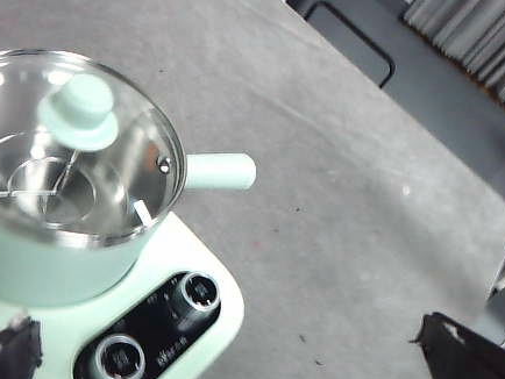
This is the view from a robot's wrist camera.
Prompt: If a zoomed-in crop is centered on the lid and I want it on the knob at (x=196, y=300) instead, which way do I slide the crop, left or right?
Response: Right

Prompt: Starting above the knob, does the gripper need to move right in the image to reach the lid?
Response: No

